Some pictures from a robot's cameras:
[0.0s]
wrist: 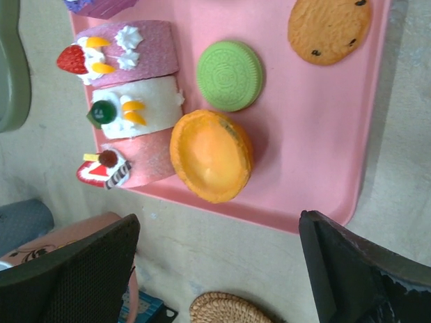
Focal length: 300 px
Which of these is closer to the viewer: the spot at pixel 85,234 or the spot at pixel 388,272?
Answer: spot at pixel 388,272
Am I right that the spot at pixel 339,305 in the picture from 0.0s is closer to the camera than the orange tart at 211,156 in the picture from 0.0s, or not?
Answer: yes
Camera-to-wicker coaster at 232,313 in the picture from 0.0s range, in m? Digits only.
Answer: 0.264
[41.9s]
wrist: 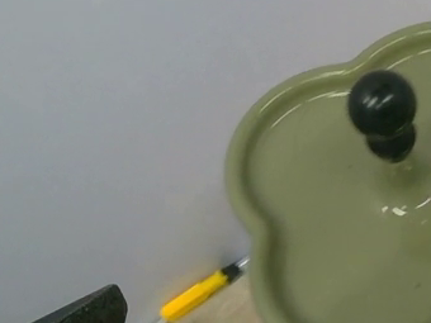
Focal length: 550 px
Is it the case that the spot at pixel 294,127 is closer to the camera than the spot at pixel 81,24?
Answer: yes
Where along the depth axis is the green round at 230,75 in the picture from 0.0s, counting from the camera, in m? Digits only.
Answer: 0.189
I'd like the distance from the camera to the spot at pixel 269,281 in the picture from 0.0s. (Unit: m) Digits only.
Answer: 0.247
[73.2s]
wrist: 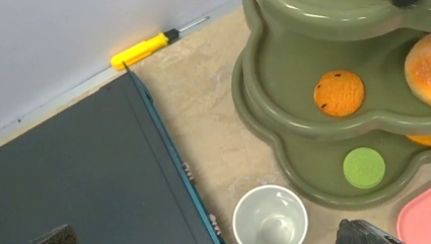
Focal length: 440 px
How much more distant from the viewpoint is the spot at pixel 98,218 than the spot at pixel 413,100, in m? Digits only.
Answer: 0.130
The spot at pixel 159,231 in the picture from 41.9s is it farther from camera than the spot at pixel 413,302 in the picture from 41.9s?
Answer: yes
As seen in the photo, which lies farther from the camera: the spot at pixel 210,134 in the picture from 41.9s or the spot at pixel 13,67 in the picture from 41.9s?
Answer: spot at pixel 210,134 in the picture from 41.9s
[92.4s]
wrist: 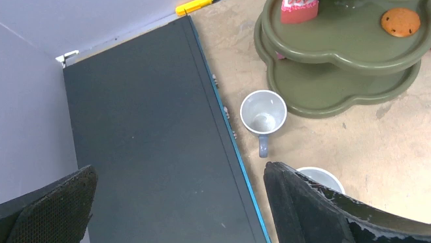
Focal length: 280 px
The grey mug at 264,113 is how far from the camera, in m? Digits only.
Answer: 0.460
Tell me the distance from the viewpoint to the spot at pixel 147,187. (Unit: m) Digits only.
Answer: 0.473
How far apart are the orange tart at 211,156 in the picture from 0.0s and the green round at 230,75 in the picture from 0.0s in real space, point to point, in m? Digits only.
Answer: 0.053
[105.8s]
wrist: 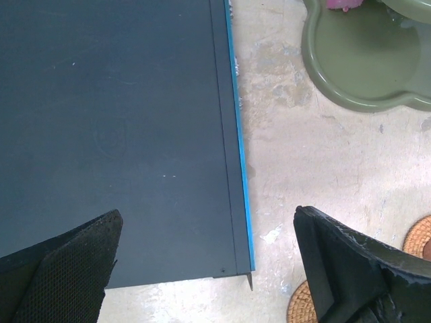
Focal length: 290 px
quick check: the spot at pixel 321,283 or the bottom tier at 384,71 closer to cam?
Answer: spot at pixel 321,283
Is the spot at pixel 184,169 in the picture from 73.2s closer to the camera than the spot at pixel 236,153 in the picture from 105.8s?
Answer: no
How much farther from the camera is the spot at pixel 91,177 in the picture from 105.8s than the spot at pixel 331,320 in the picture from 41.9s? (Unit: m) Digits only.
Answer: 0.068
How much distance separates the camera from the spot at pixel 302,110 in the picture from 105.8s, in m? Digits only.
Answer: 0.354
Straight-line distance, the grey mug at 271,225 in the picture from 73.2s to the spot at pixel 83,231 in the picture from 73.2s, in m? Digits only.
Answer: 0.211
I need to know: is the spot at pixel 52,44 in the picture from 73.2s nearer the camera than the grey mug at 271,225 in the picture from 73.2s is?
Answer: no
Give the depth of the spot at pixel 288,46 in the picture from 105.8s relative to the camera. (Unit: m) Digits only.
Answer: 0.356
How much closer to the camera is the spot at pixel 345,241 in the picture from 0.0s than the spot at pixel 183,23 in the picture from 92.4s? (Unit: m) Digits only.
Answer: 0.448
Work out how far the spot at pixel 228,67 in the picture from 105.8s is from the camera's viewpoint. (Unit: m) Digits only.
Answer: 0.312
